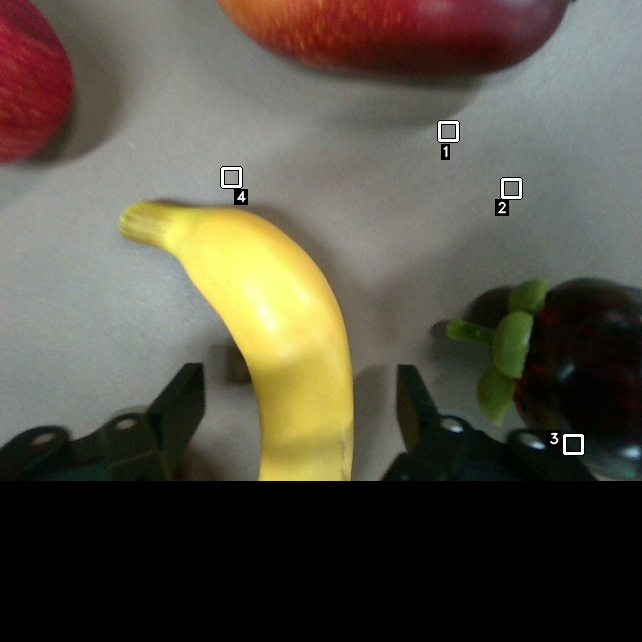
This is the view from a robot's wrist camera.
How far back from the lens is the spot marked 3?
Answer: 11.6 centimeters.
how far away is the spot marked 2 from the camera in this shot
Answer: 15.7 centimeters.
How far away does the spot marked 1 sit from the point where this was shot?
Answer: 15.5 centimeters.
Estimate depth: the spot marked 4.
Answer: 16.0 centimeters.
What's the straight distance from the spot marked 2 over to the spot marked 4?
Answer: 11.4 centimeters.
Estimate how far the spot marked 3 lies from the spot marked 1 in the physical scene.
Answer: 11.5 centimeters.
